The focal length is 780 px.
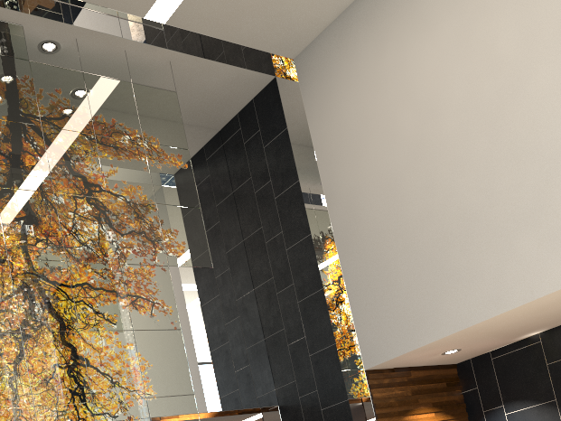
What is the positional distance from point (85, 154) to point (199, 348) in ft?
7.02

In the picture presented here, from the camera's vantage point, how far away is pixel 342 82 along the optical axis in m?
7.64

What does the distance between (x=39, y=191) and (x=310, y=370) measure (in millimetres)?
3007

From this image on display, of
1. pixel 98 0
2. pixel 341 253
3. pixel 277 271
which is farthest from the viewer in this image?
pixel 277 271

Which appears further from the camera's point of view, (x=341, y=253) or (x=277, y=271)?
(x=277, y=271)

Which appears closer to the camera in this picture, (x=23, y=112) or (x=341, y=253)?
(x=23, y=112)

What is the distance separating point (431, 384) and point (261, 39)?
359cm

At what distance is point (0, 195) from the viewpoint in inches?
243

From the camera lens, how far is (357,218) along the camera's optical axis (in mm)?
7325

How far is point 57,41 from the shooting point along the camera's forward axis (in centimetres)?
728

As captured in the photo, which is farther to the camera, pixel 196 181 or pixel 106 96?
pixel 196 181

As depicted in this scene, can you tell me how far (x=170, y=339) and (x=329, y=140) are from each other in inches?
98.2

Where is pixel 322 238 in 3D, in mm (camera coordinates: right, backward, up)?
(407, -7672, -271)

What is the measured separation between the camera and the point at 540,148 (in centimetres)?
588

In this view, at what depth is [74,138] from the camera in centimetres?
682

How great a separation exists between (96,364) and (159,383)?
0.54 m

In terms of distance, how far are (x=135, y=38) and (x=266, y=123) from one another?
1.63 metres

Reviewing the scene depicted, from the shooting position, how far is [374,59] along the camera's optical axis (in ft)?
24.1

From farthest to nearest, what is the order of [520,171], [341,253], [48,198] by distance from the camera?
[341,253] → [48,198] → [520,171]

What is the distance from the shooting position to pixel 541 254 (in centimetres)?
575

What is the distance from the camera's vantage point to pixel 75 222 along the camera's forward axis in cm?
646

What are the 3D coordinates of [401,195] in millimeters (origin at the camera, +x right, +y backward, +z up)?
(1039, -6917, 120)

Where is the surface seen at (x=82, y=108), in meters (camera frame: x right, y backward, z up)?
(-1.63, -7.00, 0.79)
